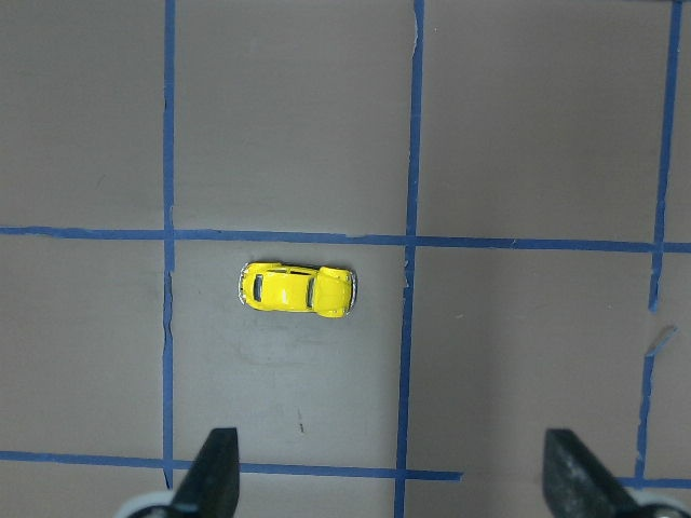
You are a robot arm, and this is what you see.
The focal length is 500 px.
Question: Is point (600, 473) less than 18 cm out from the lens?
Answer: Yep

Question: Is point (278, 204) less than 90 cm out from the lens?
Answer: Yep

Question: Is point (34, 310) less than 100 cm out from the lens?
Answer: Yep

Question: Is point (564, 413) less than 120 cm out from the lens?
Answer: Yep

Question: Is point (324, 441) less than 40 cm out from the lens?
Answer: Nope

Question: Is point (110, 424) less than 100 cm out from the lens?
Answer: Yep

